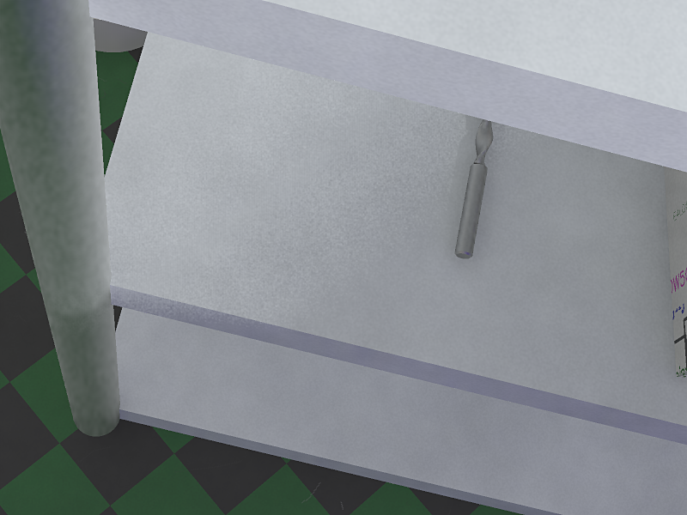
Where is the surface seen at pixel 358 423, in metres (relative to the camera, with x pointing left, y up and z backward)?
(-0.006, -0.062, -0.482)

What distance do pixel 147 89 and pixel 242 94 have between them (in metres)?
0.03

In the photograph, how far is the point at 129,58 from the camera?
534 millimetres

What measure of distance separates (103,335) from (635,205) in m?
0.15

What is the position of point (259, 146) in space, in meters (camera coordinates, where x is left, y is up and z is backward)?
(0.022, 0.030, -0.342)

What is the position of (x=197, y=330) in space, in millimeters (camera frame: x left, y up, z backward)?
(55, -27, -484)

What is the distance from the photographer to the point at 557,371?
0.33m

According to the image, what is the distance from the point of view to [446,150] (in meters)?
0.35

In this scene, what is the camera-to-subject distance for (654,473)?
494 millimetres

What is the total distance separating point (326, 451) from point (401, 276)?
158 mm

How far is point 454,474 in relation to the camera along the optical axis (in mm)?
482

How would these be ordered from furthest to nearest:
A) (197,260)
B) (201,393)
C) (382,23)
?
(201,393)
(197,260)
(382,23)

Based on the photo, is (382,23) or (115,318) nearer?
(382,23)

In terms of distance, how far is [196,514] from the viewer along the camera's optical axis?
1.576 feet

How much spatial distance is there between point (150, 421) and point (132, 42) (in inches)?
6.25

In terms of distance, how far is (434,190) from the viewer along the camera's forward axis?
1.132 ft

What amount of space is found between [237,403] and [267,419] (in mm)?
13

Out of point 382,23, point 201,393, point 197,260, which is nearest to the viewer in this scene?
point 382,23

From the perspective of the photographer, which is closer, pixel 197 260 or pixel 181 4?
pixel 181 4

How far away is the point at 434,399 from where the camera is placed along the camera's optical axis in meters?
0.49

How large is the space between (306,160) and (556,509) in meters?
0.21

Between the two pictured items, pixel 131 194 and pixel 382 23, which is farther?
pixel 131 194

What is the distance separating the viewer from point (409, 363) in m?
0.33
